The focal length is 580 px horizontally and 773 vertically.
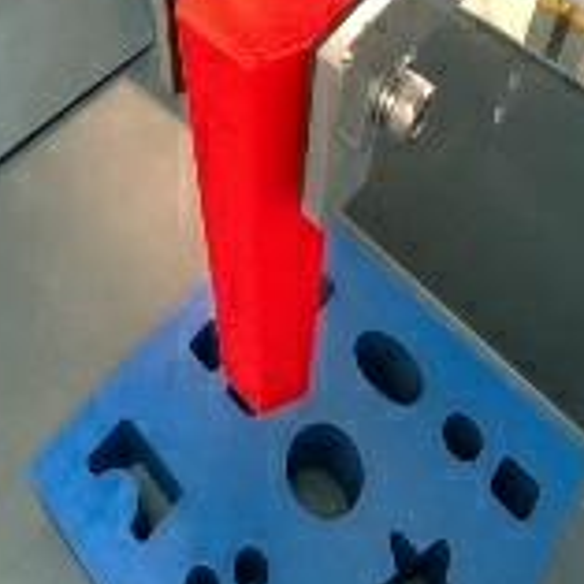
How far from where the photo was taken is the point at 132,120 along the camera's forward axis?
1.673 feet

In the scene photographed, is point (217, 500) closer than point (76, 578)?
Yes

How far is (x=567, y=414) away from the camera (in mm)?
417

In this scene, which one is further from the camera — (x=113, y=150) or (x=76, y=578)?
(x=113, y=150)

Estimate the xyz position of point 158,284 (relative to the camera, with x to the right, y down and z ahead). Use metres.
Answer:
(-0.102, -0.004, 0.436)

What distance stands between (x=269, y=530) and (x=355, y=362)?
3.71 inches

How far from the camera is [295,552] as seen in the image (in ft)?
1.025

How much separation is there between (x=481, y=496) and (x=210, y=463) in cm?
15.0

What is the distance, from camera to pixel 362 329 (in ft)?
1.233

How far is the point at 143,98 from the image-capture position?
525mm

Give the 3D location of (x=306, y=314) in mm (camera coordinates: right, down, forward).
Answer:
(4, 5, 180)

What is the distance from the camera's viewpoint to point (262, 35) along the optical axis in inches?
4.35

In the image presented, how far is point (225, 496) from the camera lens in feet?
1.053

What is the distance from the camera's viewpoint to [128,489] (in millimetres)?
317

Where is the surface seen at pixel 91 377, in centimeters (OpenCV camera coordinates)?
(-14.1, 4.5, 39.7)

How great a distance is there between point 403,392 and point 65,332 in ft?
0.784

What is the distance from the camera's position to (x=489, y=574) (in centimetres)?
31.8

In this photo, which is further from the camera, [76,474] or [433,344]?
[433,344]

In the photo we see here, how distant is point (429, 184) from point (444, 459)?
14.8 cm

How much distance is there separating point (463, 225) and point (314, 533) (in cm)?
19.2

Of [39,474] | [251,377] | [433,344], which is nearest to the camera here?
[251,377]

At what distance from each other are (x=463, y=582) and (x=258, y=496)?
10.9cm

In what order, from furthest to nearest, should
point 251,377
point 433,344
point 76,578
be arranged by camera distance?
point 433,344 → point 76,578 → point 251,377
